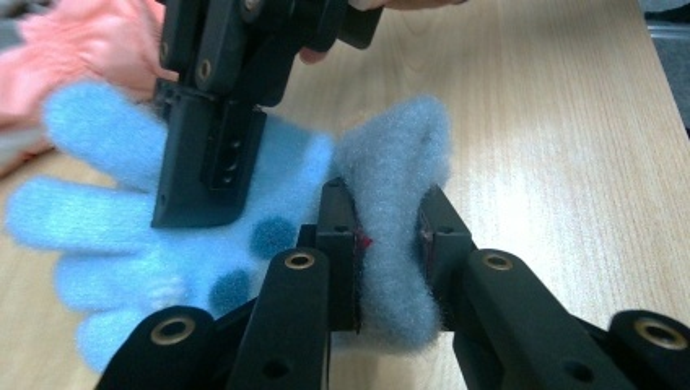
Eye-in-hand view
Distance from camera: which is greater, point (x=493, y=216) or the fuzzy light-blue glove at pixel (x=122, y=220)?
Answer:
Point (x=493, y=216).
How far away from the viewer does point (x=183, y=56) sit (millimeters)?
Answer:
Point (x=183, y=56) sits about 103 mm away.
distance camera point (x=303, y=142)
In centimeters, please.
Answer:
Its depth is about 12.4 cm.
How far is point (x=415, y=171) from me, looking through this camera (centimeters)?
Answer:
About 9.6 cm from the camera.
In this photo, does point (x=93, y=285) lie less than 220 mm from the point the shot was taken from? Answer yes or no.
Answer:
Yes.
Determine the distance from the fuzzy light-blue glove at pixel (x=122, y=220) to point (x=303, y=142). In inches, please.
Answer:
It's about 2.4 in.
